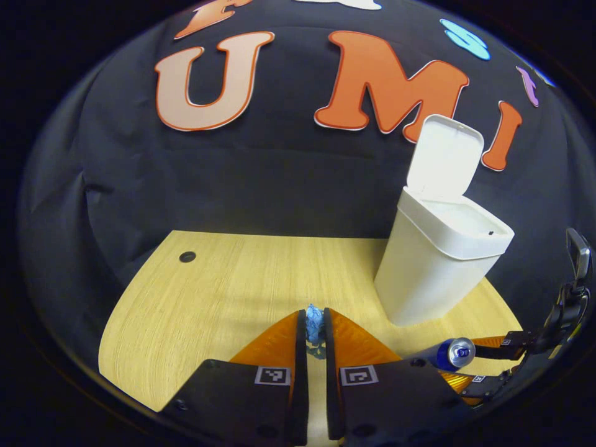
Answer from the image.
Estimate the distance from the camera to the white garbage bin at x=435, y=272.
244 mm
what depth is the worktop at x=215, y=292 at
411 mm
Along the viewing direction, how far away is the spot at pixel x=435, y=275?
246 mm
